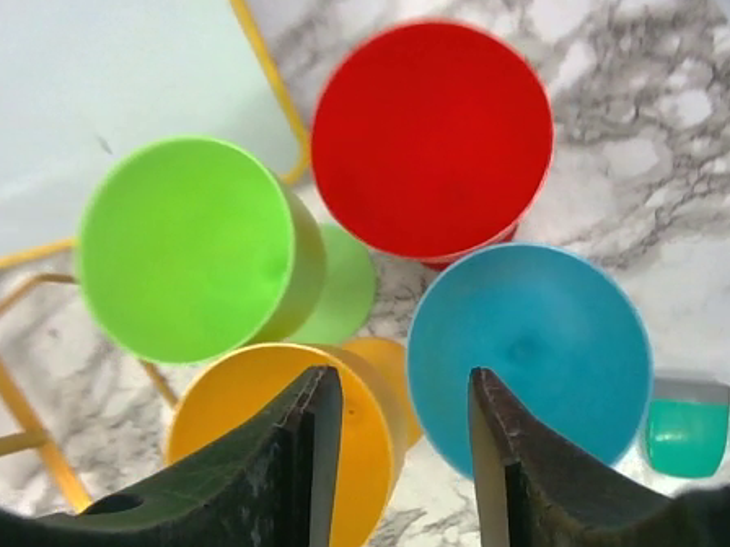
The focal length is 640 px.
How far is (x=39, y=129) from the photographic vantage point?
0.350m

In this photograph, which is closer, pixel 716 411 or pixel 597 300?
pixel 597 300

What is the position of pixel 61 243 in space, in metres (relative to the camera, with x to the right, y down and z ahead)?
(-0.186, -0.018, 0.410)

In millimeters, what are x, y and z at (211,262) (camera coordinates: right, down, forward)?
(-72, -5, 311)

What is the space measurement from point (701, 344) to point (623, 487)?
0.315 metres

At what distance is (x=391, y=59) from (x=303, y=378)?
0.138 meters

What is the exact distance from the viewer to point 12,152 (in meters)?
0.360

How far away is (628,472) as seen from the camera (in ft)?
1.146

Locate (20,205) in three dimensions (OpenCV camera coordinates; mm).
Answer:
(-197, -38, 386)

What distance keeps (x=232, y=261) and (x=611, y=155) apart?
0.731 feet

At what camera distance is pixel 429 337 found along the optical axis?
22.9cm

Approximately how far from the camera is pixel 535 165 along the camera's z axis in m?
0.220

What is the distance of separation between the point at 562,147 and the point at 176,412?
26.2 centimetres

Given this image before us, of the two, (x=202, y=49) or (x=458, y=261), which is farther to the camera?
(x=202, y=49)

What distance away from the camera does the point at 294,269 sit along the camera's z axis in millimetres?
230

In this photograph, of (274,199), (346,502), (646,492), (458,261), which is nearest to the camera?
(646,492)

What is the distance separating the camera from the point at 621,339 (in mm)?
211

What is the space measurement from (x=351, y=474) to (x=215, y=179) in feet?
0.425

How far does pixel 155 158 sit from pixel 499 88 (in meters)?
0.129

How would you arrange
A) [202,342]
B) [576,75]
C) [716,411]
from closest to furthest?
[202,342]
[716,411]
[576,75]

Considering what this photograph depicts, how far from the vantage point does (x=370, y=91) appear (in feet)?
0.779

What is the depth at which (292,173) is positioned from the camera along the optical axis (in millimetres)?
382

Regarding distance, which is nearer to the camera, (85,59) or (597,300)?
(597,300)
